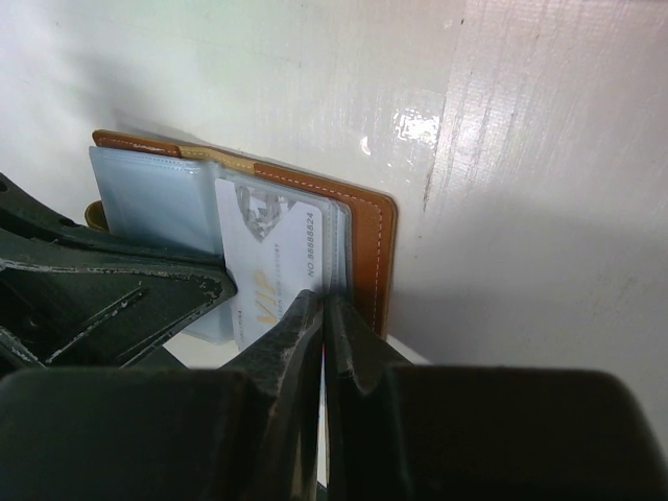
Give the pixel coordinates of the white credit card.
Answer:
[273,256]

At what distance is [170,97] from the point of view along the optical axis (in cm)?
17.1

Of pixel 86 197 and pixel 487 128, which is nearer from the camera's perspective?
pixel 487 128

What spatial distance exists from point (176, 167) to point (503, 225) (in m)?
0.129

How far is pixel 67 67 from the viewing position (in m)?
0.219

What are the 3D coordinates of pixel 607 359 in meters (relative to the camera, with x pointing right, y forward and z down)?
(0.069, 0.101, 0.028)

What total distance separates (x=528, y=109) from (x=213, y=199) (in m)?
0.124

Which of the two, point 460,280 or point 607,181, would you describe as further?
point 460,280

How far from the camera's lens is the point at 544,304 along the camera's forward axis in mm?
106

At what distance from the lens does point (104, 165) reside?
0.193 metres

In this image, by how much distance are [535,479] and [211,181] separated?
6.25 inches

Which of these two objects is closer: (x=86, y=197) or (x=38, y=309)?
(x=38, y=309)

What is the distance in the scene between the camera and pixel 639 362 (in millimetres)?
97

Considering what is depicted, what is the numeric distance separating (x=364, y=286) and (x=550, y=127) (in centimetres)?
7.5

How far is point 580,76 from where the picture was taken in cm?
8.2

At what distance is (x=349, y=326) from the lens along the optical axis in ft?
0.339

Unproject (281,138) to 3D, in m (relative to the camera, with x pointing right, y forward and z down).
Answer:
(-0.017, 0.141, -0.038)

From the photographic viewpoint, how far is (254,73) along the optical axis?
0.137m
